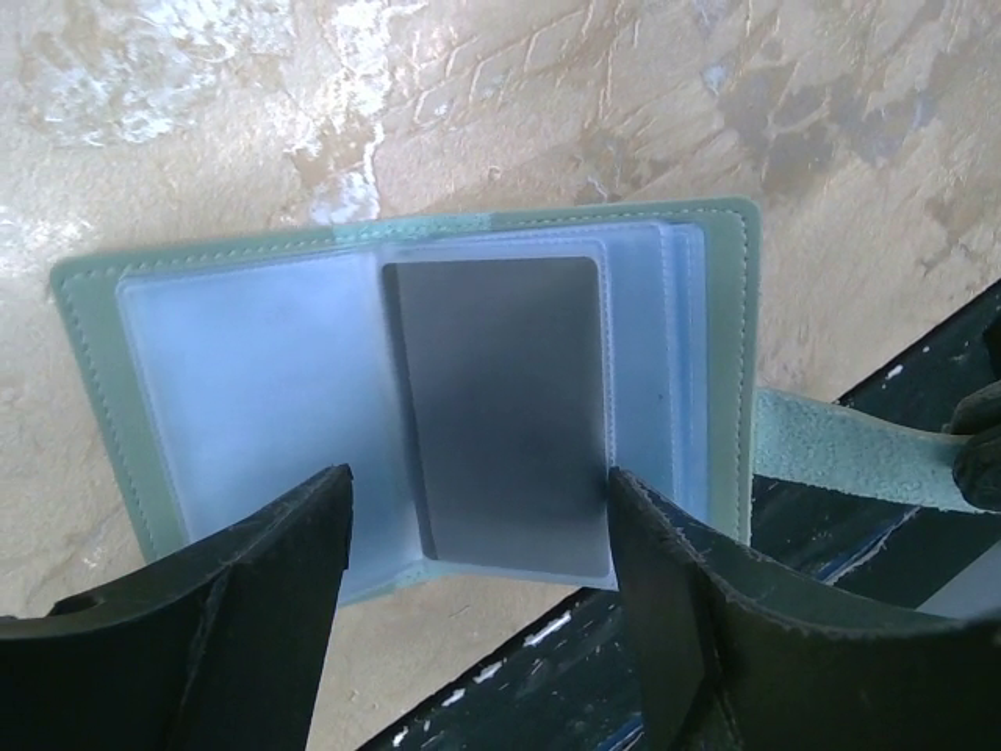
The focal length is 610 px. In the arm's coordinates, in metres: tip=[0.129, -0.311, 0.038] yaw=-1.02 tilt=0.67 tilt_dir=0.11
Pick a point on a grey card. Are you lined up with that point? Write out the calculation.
Grey card: at (501, 399)
Where the gripper would land if lowered vertically: (468, 470)
Offset right in the image ≈ 0.006 m
Offset up in the image ≈ 0.020 m
Image right, in the arm's axes = (cos(yaw), sin(yaw)) = (cos(-1.02), sin(-1.02)) = (0.523, -0.852)
Image up, in the arm's axes = (-sin(yaw), cos(yaw)) = (0.852, 0.523)
Move = offset right × image right + offset up × image up = 0.006 × (0.523, -0.852) + 0.020 × (0.852, 0.523) = (0.020, 0.005) m
Goal = tip + move = (0.129, -0.311) + (0.020, 0.005) = (0.149, -0.306) m
Length of the move = √(0.020² + 0.005²) = 0.021 m
Lined up (within 0.02 m)? 0.021 ≥ 0.02, so no
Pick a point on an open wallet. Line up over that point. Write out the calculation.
Open wallet: at (728, 344)
Where the gripper would land if lowered vertically: (468, 470)
Offset right in the image ≈ 0.046 m
Offset up in the image ≈ 0.036 m
Image right, in the arm's axes = (cos(yaw), sin(yaw)) = (cos(-1.02), sin(-1.02)) = (0.523, -0.852)
Image up, in the arm's axes = (-sin(yaw), cos(yaw)) = (0.852, 0.523)
Move = offset right × image right + offset up × image up = 0.046 × (0.523, -0.852) + 0.036 × (0.852, 0.523) = (0.055, -0.020) m
Goal = tip + move = (0.129, -0.311) + (0.055, -0.020) = (0.184, -0.331) m
Length of the move = √(0.055² + (-0.020)²) = 0.059 m
Lined up before the move (within 0.02 m)? 0.059 ≥ 0.02, so no
